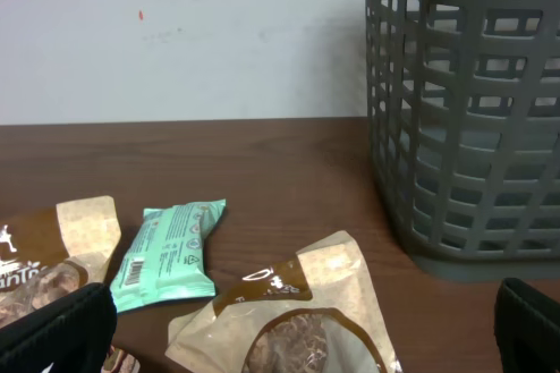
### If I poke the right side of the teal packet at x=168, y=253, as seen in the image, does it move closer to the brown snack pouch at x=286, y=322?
no

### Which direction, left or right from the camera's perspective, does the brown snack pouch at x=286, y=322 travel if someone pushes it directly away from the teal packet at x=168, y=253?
right

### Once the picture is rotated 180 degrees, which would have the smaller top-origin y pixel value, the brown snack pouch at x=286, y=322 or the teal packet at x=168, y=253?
the brown snack pouch

